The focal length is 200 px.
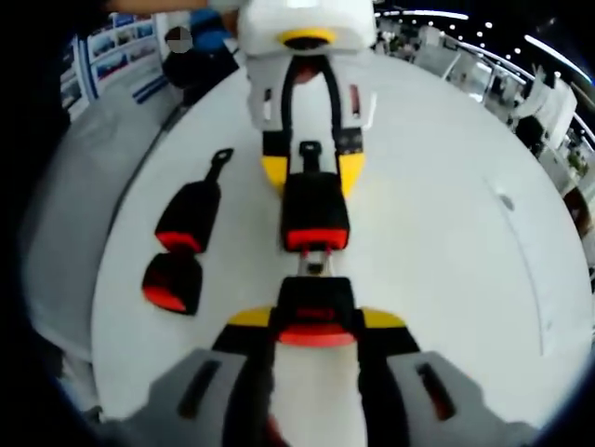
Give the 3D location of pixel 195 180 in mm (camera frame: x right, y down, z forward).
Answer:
(-143, -59, 221)

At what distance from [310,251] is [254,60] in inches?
6.13

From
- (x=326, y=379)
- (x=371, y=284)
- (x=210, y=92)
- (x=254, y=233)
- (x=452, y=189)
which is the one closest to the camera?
(x=326, y=379)

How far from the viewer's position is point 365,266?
156mm

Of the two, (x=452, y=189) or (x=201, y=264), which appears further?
(x=452, y=189)

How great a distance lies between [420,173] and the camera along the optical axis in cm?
22.1

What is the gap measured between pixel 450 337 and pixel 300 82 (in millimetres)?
261

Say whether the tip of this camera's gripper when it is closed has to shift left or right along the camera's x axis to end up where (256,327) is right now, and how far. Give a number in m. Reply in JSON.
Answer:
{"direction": "left", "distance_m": 0.028}

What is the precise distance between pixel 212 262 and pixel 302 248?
0.083 metres

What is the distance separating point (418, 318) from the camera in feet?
0.417

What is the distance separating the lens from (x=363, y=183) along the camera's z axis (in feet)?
0.681

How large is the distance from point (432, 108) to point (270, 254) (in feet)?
1.787

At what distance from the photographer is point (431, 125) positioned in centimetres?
31.1

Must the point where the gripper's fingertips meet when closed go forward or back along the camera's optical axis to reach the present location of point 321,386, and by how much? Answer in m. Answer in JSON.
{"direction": "back", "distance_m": 0.021}

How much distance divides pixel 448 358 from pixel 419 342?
1.49 inches

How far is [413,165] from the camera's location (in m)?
0.230

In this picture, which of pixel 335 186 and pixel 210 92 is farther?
pixel 210 92

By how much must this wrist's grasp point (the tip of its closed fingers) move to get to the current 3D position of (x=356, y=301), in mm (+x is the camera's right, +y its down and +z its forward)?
(34, -4, 14)

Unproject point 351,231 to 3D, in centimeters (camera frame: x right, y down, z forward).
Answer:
(4.1, 0.5, 17.4)

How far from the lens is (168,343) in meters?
0.115

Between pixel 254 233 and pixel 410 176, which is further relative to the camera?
pixel 410 176

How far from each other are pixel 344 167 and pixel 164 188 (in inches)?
9.32

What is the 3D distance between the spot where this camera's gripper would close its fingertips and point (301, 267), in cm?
3.6

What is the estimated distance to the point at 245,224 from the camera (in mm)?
181

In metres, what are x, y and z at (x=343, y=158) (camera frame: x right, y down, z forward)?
(0.030, -0.054, 0.152)

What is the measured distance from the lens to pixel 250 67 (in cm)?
10.5

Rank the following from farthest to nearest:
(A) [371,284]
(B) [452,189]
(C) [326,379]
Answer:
1. (B) [452,189]
2. (A) [371,284]
3. (C) [326,379]
